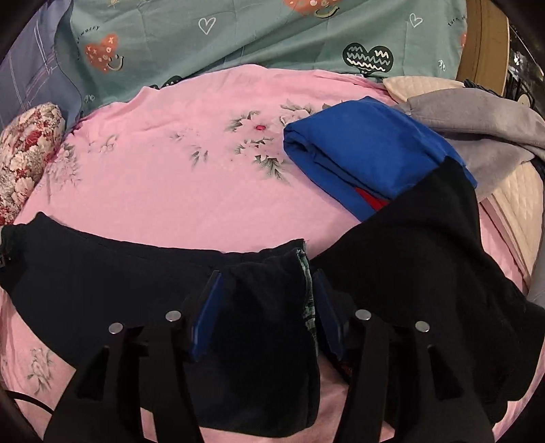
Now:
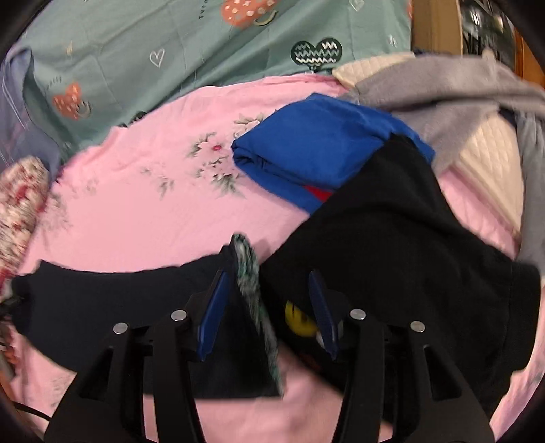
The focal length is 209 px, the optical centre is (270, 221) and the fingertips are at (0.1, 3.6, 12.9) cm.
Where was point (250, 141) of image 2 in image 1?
[308, 128]
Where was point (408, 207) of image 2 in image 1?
[457, 229]
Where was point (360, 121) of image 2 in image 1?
[416, 136]
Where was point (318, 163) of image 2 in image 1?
[376, 167]
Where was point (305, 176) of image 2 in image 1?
[362, 177]
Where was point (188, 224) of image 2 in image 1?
[224, 201]
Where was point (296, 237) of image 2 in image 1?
[348, 240]
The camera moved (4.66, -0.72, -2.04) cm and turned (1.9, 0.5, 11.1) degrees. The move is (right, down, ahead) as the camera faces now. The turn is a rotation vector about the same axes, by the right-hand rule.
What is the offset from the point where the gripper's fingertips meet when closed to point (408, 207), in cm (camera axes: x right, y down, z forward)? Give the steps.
Match in image 1: (457, 229)
Lens distortion: too large to triangulate
Depth ~ 15.5 cm
Right of the camera ~ 12.2 cm
Down from the camera ~ -1.3 cm
From the fingertips = (right, down, depth) - fingertips = (12.2, -1.3, 15.5) - (0.1, 3.6, 12.9) = (12.1, -4.9, 2.6) cm
Would the fingertips close on that exact spot? no
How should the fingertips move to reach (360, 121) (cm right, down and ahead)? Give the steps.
Match in image 1: (416, 136)
Lens distortion: too large to triangulate
Depth ~ 23.6 cm
Right of the camera ~ 12.0 cm
Down from the camera ~ -13.3 cm
From the fingertips = (right, down, depth) - fingertips = (12.0, -13.3, 23.6) - (0.1, 3.6, 12.9) = (11.9, -16.9, 10.7) cm
Would the fingertips close on that exact spot? no
